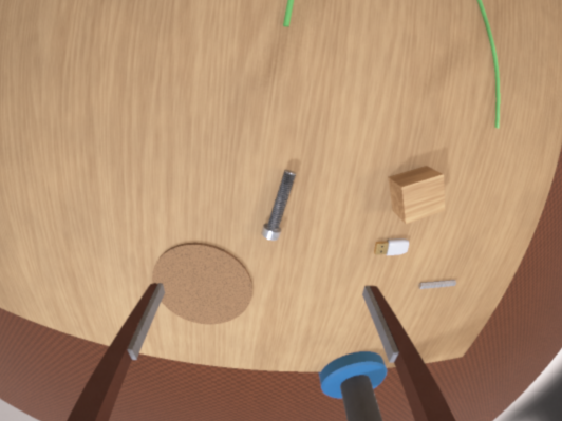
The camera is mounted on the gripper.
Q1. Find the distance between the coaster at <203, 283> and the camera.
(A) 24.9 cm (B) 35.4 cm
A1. A

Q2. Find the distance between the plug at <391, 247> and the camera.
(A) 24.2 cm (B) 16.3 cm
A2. A

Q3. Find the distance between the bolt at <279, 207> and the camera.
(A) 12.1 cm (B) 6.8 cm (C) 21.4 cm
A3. C

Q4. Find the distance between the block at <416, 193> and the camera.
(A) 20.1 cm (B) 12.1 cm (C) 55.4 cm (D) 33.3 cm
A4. A

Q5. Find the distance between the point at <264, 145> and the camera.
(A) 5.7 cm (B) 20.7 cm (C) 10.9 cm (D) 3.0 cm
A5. B

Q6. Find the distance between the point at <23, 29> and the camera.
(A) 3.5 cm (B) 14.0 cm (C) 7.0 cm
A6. B

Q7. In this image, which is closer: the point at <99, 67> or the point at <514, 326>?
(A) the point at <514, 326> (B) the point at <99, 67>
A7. B

